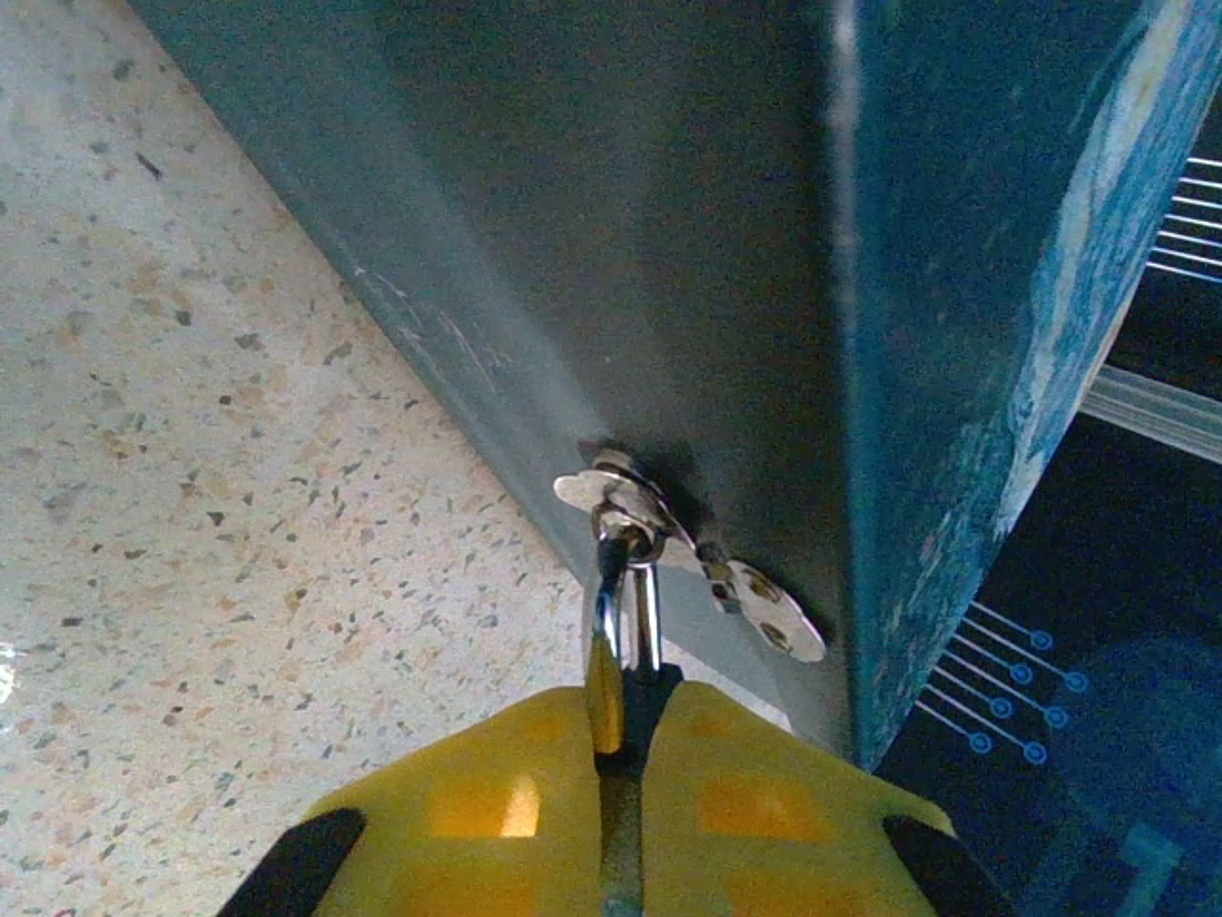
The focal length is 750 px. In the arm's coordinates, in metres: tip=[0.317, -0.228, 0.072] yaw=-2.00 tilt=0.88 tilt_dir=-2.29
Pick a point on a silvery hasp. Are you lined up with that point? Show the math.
Silvery hasp: at (764, 608)
Going straight down, the gripper lands at: (347, 510)
Error right in the picture: about 0.014 m
Error up in the picture: about 0.018 m, after correcting for the viewing angle (in raw pixels, the point is below the landing spot)
Picture right, in the arm's axes = (cos(yaw), sin(yaw)) = (cos(-2.00), sin(-2.00)) = (-0.416, -0.909)
Picture up, in the arm's axes = (-sin(yaw), cos(yaw)) = (0.909, -0.416)
Move = error right * picture right + error up * picture up = 0.014 * (-0.416, -0.909) + 0.018 * (0.909, -0.416) = (0.011, -0.020) m
New position = tip + move = (0.317, -0.228) + (0.011, -0.020) = (0.328, -0.248) m
Distance to move = sqrt(0.011^2 + (-0.020)^2) = 0.023 m
Lined up (within 0.02 m)? 0.023 >= 0.02, so no
